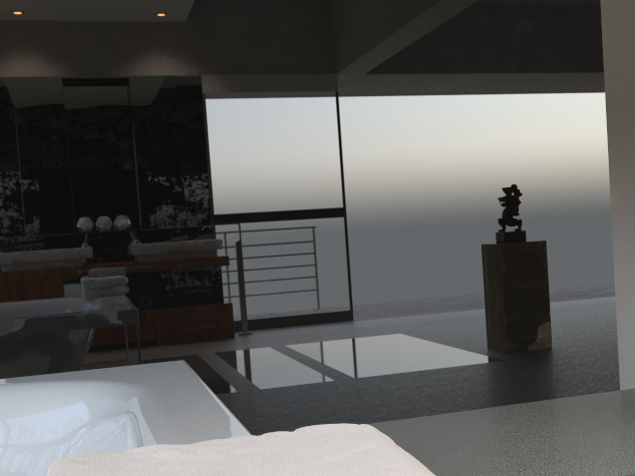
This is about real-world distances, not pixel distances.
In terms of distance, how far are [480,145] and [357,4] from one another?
80 cm

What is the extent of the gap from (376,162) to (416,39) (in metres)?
0.56

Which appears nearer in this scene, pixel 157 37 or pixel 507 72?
pixel 157 37

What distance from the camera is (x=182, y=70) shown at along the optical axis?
3604 mm

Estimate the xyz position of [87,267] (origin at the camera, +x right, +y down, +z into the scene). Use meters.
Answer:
(-0.88, 0.11, 3.50)

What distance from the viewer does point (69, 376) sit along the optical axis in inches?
89.0

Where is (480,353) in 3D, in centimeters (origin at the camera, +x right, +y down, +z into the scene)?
(72, 51, 390)

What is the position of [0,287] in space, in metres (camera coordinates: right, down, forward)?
(-1.19, 0.19, 3.42)

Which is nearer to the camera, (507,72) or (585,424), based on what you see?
(585,424)

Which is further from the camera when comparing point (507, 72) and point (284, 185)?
point (507, 72)

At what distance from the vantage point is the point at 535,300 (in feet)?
13.0

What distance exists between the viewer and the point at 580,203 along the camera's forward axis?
13.2ft

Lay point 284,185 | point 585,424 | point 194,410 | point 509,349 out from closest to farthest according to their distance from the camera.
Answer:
point 194,410, point 585,424, point 284,185, point 509,349

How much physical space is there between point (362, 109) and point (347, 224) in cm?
49

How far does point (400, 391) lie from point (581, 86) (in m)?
1.62

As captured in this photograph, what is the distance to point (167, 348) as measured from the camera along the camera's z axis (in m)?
3.57

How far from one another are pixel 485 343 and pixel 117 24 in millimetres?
2024

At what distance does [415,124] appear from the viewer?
3.84m

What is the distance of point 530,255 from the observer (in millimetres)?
3971

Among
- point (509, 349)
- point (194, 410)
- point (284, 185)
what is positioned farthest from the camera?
point (509, 349)

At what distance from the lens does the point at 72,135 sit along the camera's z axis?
11.5ft

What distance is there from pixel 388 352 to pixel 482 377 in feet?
1.50

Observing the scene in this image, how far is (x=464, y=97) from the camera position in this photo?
12.8ft
